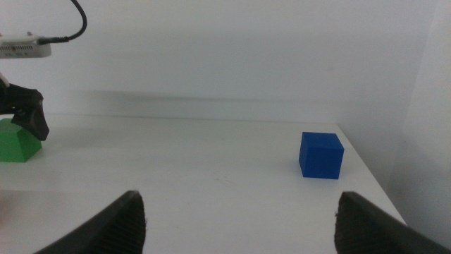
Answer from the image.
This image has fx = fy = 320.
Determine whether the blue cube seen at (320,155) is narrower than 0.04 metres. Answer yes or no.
no
